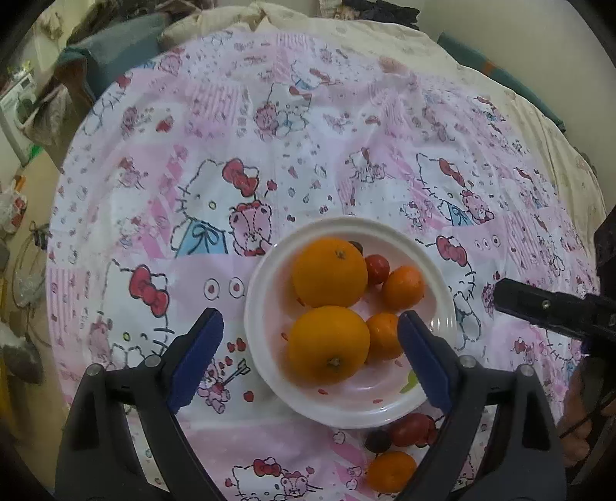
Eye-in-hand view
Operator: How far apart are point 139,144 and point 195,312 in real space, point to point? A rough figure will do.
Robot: They're about 24 cm apart.
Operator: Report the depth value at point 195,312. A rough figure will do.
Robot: Roughly 18 cm.
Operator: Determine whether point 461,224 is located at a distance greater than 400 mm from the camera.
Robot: No.
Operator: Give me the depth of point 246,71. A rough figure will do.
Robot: Close to 35 cm.
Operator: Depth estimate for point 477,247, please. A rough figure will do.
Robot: Estimated at 26 cm.
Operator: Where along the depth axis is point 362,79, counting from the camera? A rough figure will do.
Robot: Roughly 37 cm from the viewpoint.
